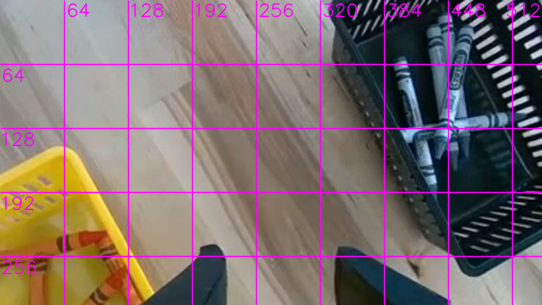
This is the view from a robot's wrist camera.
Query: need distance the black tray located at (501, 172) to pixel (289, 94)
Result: Roughly 141 mm
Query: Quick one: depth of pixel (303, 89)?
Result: Roughly 283 mm
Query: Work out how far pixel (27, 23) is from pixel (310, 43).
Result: Roughly 167 mm
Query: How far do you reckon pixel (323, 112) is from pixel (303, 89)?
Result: Roughly 18 mm
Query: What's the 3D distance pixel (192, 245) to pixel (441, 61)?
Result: Roughly 186 mm
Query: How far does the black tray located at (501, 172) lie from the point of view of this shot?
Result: Roughly 292 mm
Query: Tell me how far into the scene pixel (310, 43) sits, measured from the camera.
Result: Roughly 289 mm
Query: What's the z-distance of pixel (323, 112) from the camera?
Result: Roughly 283 mm
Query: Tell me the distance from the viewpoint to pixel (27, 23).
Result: Roughly 260 mm
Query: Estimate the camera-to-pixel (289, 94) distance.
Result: Roughly 281 mm
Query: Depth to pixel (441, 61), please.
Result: Roughly 288 mm
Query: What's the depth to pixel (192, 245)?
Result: Roughly 256 mm
